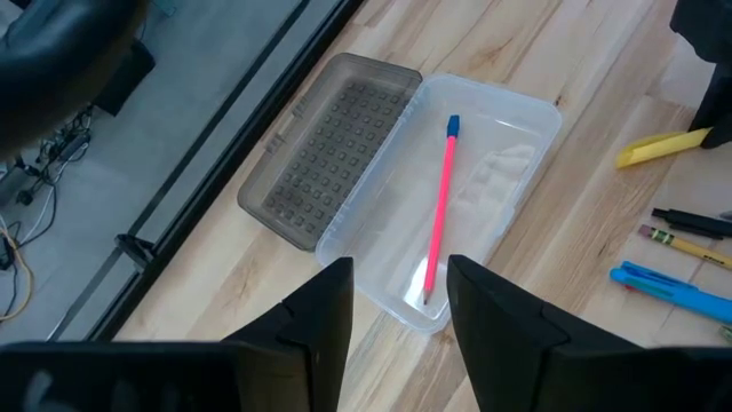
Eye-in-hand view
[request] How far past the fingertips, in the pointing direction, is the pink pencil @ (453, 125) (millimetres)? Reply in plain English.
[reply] Along the gripper's pointing direction, the pink pencil @ (453, 125) lies ahead of the fingertips by 268 millimetres.
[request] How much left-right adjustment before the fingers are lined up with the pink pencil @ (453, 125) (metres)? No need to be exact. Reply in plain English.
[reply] The side-to-side move that centers the gripper on the pink pencil @ (453, 125) is 0.07 metres right.
